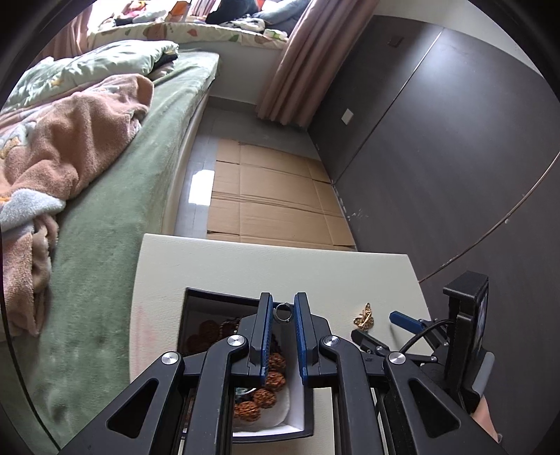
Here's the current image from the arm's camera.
From where this photo was taken, how far away is the point at <346, 294>? -> Approx. 0.27 m.
Tell me if the point at <104, 179> is farther away than the point at <228, 217>. -> No.
Find the distance between the point at <140, 309> and the camera. -> Approx. 0.17 m.
Next, the distance between the point at <104, 179> and the point at <409, 175>. -> Approx. 0.93 m.
The point at <366, 319> — depth? -> Approx. 0.25 m.
